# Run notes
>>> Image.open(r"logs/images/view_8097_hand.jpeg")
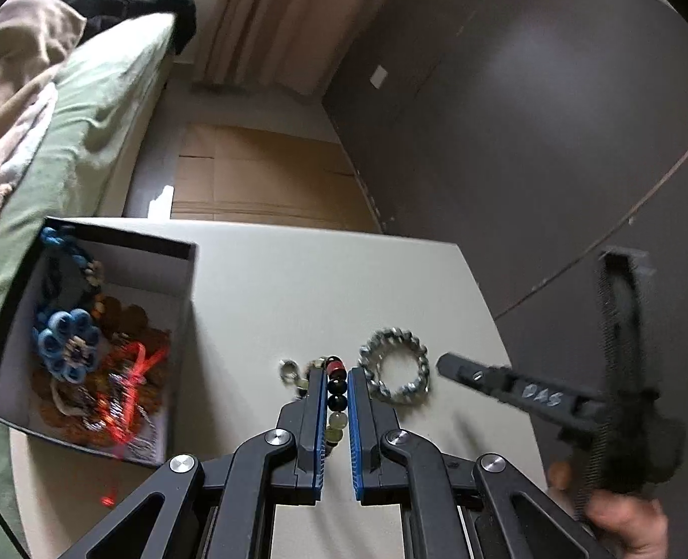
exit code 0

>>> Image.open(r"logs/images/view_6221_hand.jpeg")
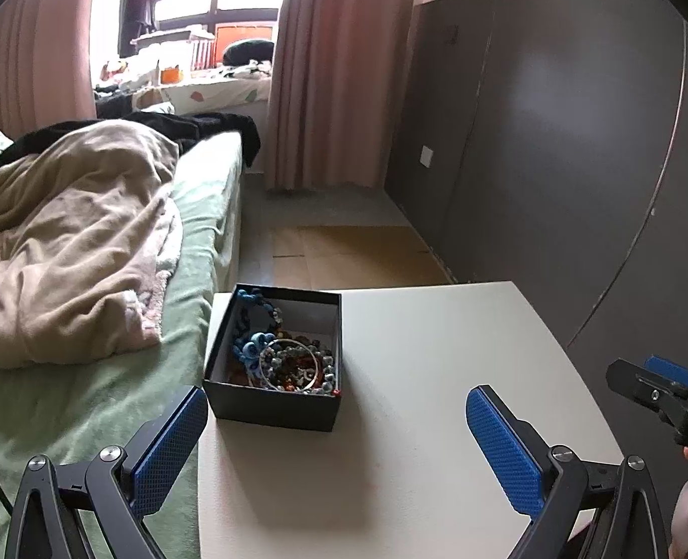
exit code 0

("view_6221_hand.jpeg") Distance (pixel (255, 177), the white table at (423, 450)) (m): 1.645
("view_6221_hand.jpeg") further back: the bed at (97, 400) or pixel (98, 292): pixel (98, 292)
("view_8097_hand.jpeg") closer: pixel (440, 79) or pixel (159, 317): pixel (159, 317)
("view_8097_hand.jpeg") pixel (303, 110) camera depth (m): 1.352
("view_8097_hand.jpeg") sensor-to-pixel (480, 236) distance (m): 0.715
